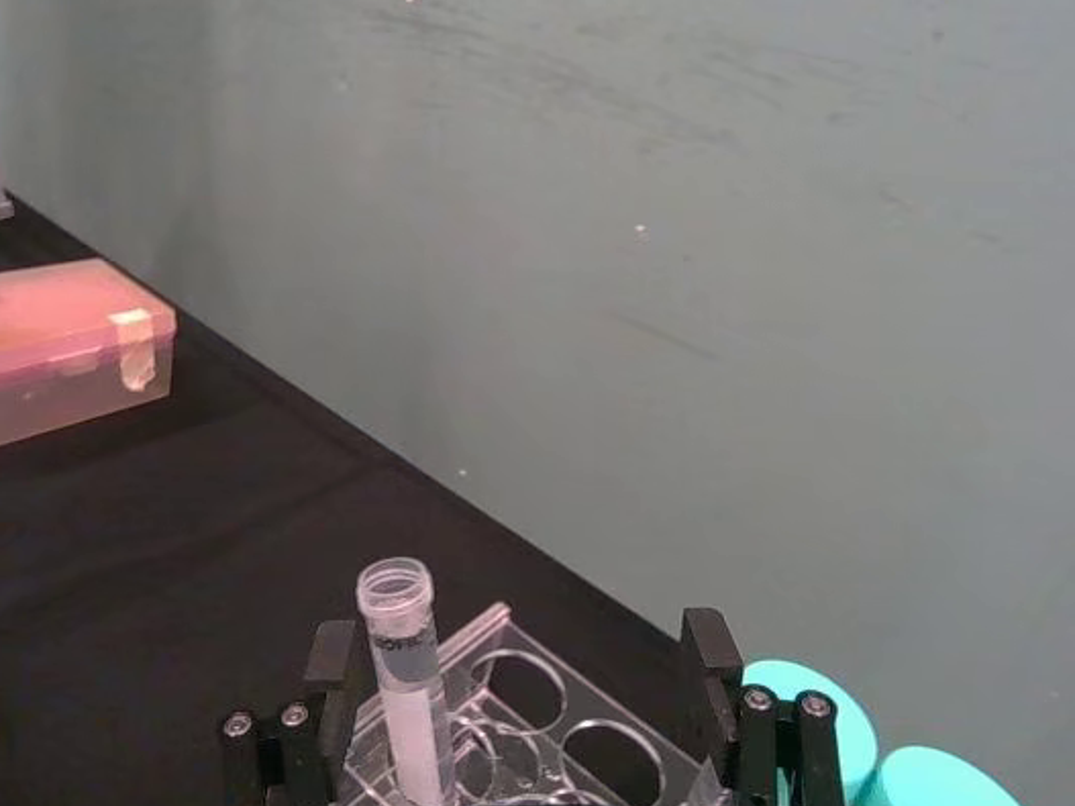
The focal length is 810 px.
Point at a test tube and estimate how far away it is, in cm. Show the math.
Location: (394, 588)
Endpoints: (381, 688), (442, 680)
Apparent size = sqrt((442 - 381)**2 + (688 - 680)**2) = 62 px
True size ~ 1.6 cm
Distance = focal length * true size / apparent size = 810 * 1.6 / 62 = 20.9 cm
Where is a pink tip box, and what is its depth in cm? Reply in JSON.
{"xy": [5, 358], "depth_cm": 37.3}
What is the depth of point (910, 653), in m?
0.655
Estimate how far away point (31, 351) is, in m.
0.380
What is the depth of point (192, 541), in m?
0.362
